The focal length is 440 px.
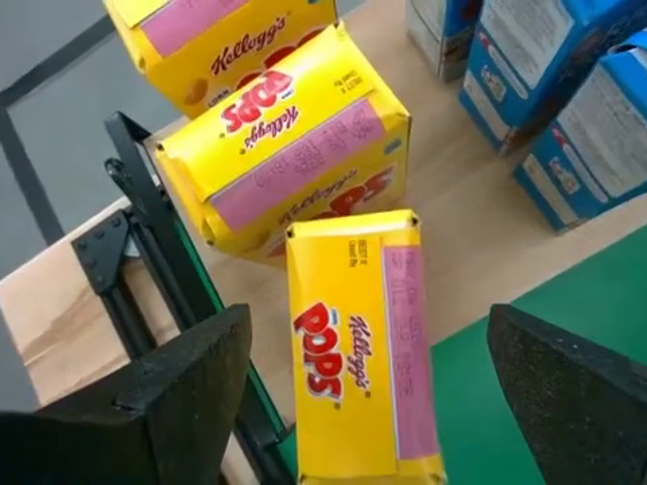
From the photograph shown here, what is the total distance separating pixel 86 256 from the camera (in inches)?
15.91

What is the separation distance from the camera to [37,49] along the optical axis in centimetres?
140.8

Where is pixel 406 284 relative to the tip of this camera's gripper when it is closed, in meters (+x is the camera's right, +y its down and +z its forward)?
(0.010, -0.009, 0.005)

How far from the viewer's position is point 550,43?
0.140m

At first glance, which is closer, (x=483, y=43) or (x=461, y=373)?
(x=483, y=43)

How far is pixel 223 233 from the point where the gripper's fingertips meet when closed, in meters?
0.053

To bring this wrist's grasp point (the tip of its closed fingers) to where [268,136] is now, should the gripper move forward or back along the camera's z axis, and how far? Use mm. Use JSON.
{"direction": "forward", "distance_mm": 20}

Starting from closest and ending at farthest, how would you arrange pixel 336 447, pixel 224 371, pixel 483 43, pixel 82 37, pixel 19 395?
pixel 224 371 → pixel 336 447 → pixel 483 43 → pixel 19 395 → pixel 82 37

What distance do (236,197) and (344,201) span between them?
0.047m

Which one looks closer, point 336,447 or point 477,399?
point 336,447

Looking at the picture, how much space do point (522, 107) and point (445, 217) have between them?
7.8 cm

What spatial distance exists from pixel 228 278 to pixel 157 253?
0.516 feet

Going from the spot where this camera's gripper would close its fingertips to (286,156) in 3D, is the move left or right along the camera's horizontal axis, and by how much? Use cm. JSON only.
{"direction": "left", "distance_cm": 2.3}

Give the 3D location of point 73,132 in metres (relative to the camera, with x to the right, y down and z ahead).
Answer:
(-0.754, -0.331, 1.324)

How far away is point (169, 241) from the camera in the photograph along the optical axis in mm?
230

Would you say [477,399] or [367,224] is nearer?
[367,224]

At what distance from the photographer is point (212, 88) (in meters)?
0.167

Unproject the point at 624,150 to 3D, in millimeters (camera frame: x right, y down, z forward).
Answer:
(94, -29, 134)

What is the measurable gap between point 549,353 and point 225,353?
2.43 inches

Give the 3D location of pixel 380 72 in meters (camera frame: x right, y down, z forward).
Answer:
(0.034, -0.102, 0.261)

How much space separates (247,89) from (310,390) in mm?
91

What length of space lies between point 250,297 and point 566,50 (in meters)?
0.190

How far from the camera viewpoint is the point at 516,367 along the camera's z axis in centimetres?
9.1

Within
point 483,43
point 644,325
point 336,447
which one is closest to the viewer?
point 336,447

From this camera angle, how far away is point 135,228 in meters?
0.393

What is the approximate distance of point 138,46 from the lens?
0.144 m

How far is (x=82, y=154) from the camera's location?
4.281 feet
